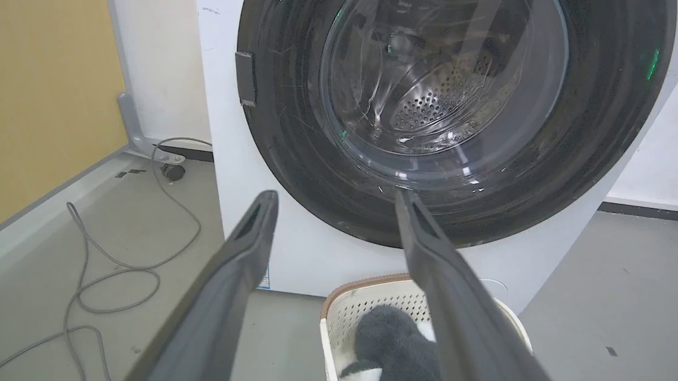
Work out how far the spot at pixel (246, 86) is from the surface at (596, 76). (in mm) distance from the spot at pixel (246, 86) to the surface at (596, 76) is roughly 410 mm
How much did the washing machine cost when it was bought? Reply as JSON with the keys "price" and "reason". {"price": null, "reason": "The photo can't show what the machine cost."}
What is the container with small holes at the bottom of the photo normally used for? Holding or carrying laundry
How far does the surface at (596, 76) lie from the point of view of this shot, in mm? The surface at (596, 76) appears at a camera distance of 325 mm.
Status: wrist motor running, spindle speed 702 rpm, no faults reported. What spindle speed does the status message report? The reported spindle speed is 702 rpm.
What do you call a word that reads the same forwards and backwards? A palindrome
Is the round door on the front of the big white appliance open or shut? The round door is shut.
